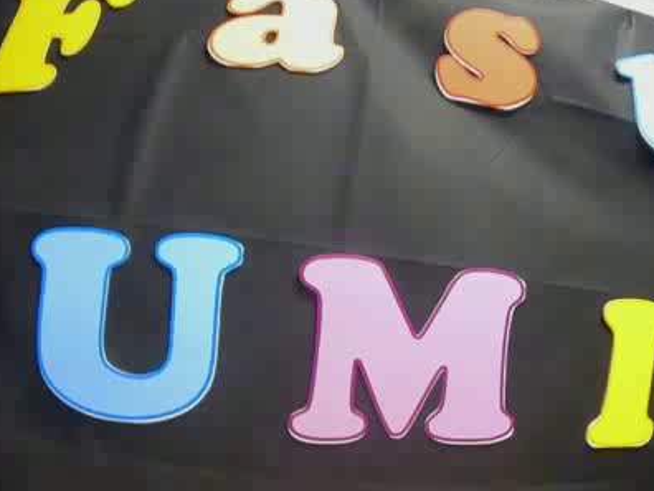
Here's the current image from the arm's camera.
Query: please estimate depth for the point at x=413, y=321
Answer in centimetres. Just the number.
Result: 79.2
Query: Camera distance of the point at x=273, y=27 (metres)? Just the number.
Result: 0.859
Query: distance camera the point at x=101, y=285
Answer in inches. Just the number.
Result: 29.7
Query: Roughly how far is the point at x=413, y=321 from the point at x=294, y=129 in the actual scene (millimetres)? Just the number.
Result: 382
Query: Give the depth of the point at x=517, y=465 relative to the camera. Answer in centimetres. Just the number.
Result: 77.1
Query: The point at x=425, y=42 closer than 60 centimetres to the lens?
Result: No.
